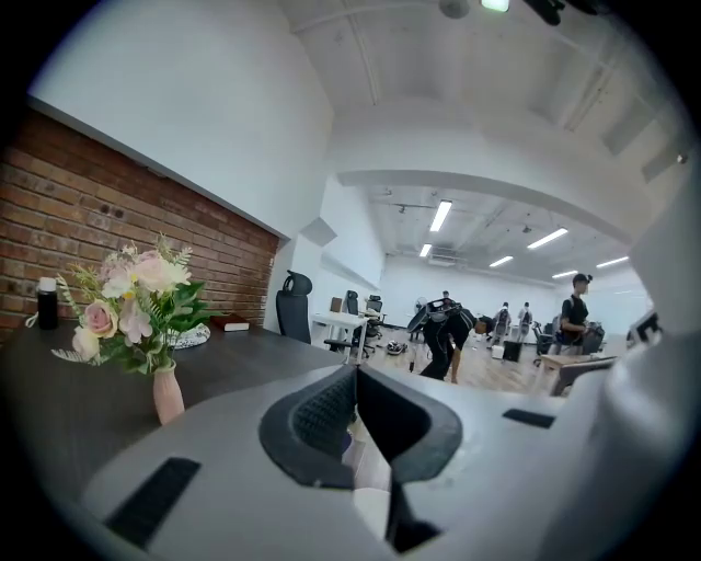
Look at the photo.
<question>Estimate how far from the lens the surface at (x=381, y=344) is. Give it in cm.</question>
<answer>372.0 cm.</answer>
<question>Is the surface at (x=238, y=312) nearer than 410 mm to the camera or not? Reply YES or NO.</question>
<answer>NO.</answer>
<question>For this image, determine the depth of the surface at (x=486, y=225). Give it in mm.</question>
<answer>3325 mm.</answer>
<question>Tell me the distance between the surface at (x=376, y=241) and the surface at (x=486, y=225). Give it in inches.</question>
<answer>114.5 in.</answer>
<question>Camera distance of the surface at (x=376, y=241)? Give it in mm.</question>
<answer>4422 mm.</answer>
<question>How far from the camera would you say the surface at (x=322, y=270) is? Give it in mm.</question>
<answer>2126 mm.</answer>
